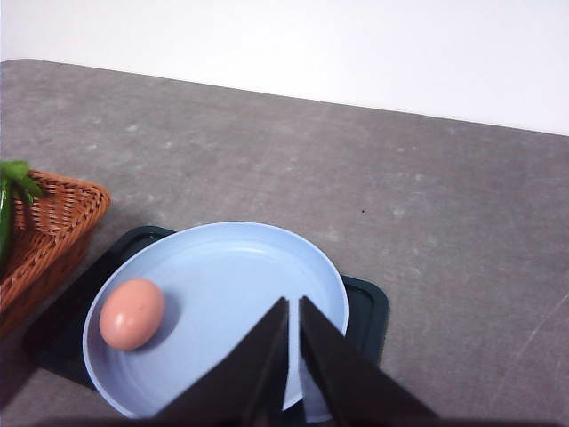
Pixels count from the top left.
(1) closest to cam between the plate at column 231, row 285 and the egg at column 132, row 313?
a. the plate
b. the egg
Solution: b.
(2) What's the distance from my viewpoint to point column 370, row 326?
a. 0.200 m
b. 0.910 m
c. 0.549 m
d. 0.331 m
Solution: d.
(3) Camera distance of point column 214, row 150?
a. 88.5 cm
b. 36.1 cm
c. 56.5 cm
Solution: c.
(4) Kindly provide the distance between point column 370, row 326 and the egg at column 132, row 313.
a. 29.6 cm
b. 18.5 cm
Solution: b.
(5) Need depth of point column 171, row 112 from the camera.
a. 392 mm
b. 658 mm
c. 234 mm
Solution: b.
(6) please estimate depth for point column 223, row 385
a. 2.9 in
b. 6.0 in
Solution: a.
